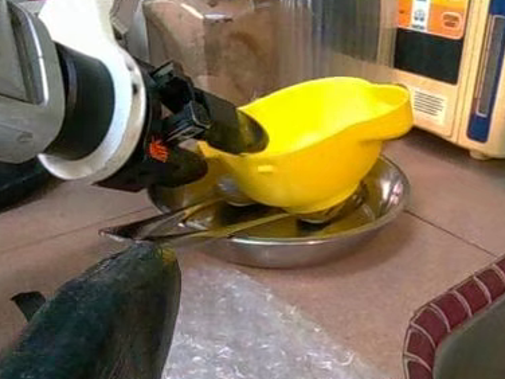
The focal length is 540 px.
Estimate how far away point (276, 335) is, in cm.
22.8
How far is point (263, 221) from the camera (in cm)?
31.6
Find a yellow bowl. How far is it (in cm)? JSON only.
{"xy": [329, 133], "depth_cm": 28.4}
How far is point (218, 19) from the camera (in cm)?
39.8
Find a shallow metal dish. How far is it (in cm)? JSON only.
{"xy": [290, 242], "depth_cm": 27.3}
